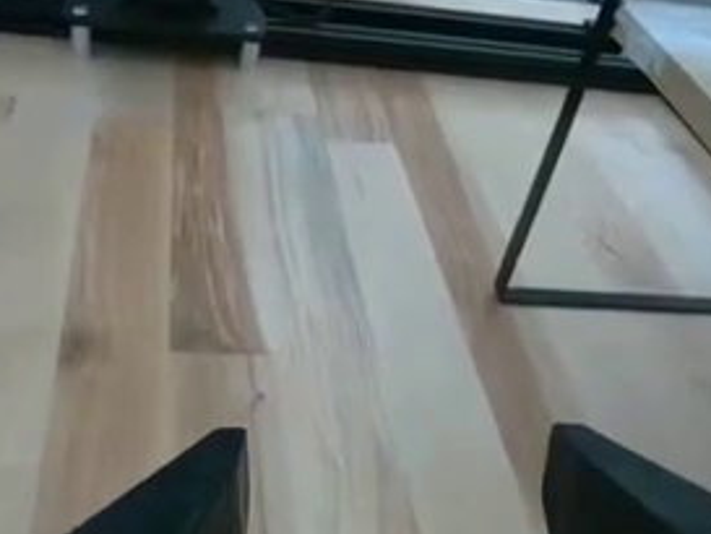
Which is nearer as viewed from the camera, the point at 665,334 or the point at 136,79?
the point at 665,334

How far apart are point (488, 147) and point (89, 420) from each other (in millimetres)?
320

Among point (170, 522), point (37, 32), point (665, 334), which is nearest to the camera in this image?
point (170, 522)

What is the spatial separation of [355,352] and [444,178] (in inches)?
6.52

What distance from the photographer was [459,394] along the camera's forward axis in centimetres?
35.3

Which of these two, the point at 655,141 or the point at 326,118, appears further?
the point at 655,141

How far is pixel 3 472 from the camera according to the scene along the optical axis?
0.28 m

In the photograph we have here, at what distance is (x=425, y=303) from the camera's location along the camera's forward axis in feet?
1.31

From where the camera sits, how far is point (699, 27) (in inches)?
12.36

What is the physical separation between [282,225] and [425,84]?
21.2 cm

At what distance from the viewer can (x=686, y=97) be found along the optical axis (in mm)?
277

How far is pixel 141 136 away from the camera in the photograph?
0.47 metres

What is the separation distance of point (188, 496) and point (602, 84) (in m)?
0.61

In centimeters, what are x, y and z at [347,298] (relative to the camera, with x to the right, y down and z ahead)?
(-0.4, 1.5, 38.9)

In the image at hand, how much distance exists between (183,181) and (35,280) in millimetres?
107

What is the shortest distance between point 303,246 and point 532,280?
116 millimetres

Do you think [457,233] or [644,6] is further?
[457,233]

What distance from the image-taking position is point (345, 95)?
1.816ft

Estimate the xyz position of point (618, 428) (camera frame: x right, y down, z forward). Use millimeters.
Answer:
(110, 68, 355)

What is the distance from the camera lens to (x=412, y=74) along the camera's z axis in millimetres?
598

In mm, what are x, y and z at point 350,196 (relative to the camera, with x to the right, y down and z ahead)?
(-3, -37, 458)

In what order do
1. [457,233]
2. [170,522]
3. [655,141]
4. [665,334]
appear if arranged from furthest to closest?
1. [655,141]
2. [457,233]
3. [665,334]
4. [170,522]

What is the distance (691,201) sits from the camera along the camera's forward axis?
20.77 inches
